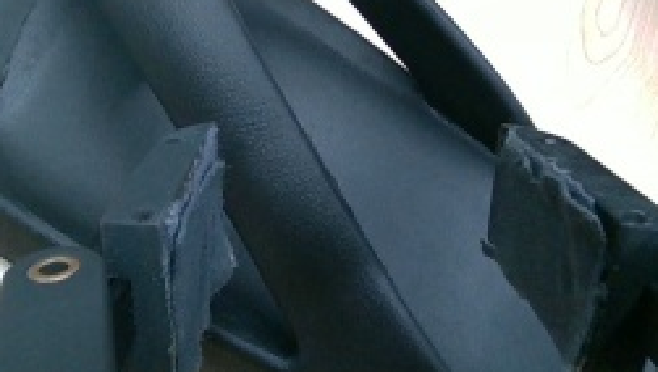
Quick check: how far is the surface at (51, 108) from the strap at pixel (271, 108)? around 0.064m
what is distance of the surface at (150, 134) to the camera around 0.150m
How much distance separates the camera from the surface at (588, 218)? around 0.077m
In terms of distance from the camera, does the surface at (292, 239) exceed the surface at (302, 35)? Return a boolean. false
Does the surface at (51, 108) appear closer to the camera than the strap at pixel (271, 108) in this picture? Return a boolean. false
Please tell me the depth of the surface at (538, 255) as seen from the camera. around 0.090m
